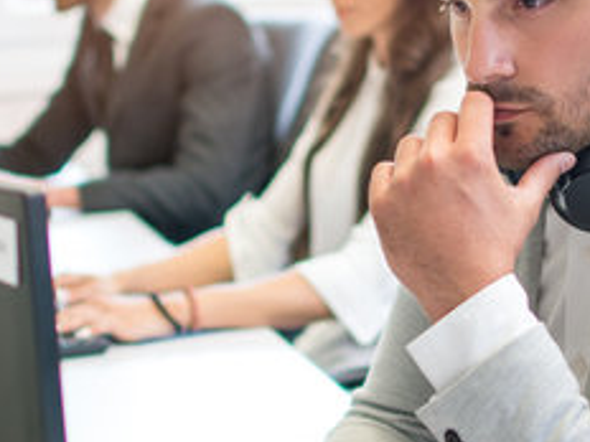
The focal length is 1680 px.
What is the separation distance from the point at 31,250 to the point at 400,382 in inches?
27.6

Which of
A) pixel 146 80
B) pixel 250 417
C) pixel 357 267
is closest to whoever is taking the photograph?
pixel 250 417

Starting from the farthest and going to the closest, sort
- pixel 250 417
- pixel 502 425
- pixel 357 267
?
pixel 357 267, pixel 250 417, pixel 502 425

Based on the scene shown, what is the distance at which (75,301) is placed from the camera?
7.02 feet

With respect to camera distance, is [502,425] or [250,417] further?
[250,417]

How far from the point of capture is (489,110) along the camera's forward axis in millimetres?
1185

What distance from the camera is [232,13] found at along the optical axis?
343 cm

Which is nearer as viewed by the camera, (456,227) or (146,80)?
(456,227)

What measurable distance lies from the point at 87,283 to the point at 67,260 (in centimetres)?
44

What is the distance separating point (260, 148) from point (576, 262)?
6.88 ft

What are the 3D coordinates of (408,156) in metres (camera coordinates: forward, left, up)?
(1.19, -0.08, 0.05)

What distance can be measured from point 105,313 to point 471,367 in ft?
3.51

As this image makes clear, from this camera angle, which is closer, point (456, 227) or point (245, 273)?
point (456, 227)

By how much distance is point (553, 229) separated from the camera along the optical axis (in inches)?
54.2

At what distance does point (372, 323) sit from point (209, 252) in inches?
15.4

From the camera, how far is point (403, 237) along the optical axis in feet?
3.76

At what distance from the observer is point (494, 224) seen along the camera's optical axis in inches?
44.8

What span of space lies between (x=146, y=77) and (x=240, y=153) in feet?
0.93

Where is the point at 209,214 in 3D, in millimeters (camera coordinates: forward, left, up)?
(3272, 165, 12)

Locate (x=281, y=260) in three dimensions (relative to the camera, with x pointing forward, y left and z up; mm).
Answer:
(2612, 21, -61)

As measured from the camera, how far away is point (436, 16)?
7.55 feet

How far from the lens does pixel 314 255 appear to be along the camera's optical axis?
256cm

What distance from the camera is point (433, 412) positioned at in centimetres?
109
